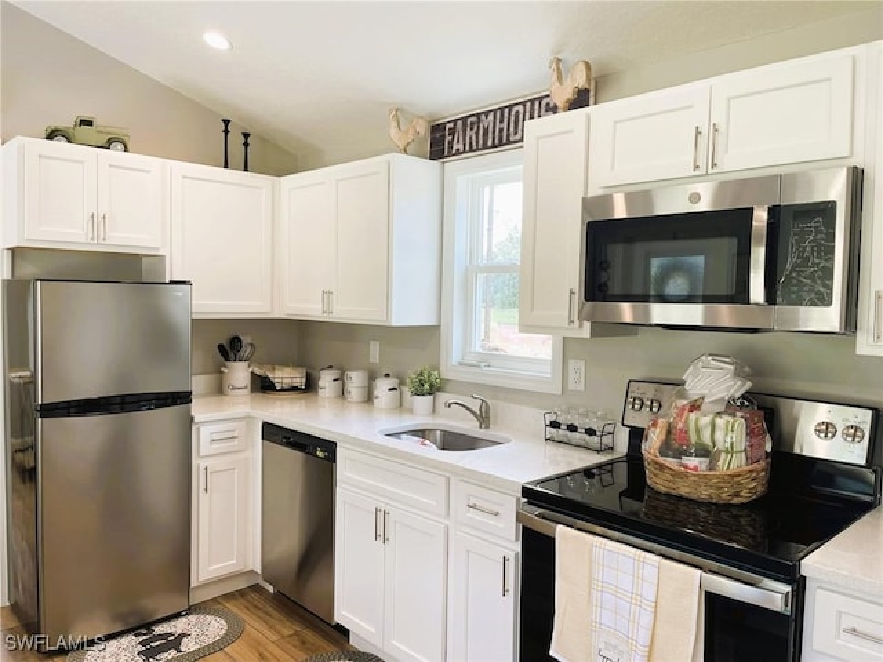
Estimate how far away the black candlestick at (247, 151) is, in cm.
377.3
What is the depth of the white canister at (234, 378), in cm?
366.2
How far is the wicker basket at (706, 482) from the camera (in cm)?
184.5
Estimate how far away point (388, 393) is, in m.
3.314
